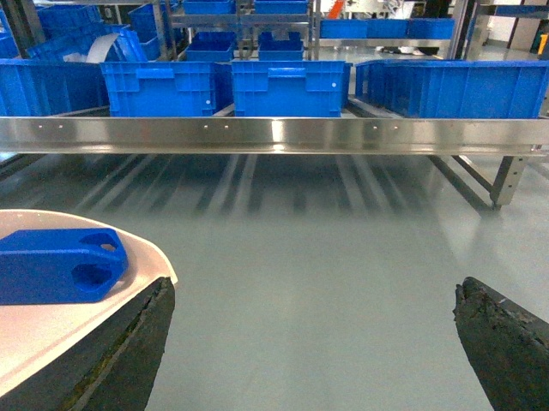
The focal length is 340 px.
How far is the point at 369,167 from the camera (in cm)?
157.1

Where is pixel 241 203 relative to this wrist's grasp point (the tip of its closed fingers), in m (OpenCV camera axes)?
(-0.155, -0.059, 1.183)

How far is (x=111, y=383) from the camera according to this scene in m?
0.07

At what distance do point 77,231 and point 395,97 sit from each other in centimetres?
122.0

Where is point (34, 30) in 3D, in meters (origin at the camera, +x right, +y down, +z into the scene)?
(-1.117, -0.833, 1.548)

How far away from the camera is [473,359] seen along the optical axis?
0.282 ft

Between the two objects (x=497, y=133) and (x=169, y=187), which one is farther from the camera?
(x=169, y=187)

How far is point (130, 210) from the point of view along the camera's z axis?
4.093ft

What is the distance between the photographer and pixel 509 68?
2.997ft

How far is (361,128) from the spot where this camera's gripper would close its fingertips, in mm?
928

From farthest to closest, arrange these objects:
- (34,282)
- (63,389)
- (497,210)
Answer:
1. (497,210)
2. (34,282)
3. (63,389)

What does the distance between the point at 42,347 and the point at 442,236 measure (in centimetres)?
108.4

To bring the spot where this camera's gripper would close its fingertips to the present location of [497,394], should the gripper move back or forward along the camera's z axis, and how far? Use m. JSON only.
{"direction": "back", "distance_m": 0.021}

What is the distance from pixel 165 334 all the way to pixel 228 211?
3.762ft

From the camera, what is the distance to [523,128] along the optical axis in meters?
0.96

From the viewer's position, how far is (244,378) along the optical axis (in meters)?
0.68

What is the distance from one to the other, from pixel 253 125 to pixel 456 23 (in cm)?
113.3

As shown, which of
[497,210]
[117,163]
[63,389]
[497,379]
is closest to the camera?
[63,389]

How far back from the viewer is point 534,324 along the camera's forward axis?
3.48 inches

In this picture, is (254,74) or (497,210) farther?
(497,210)

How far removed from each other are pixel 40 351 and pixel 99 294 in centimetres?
4.9

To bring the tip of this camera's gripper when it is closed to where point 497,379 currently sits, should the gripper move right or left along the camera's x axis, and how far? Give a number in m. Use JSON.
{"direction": "right", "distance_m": 0.044}

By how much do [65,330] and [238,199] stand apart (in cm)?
109.3

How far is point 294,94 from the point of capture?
38.45 inches

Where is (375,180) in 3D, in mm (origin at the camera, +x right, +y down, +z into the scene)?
(399, -138, 1447)

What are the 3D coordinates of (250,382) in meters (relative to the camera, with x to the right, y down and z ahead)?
(-0.059, 0.337, 0.679)
